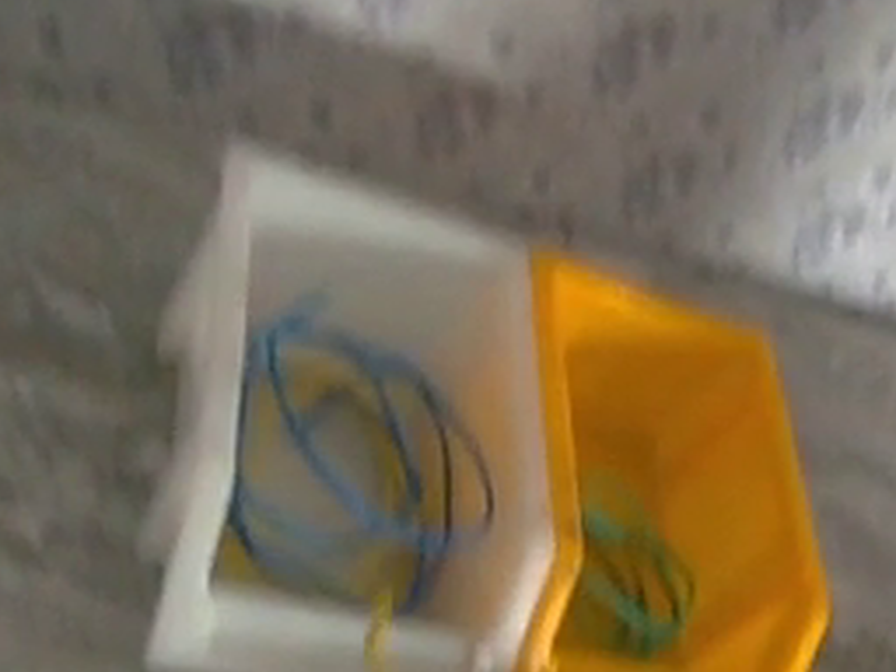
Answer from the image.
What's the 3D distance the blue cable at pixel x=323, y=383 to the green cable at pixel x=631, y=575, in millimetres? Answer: I'd say 146 millimeters.
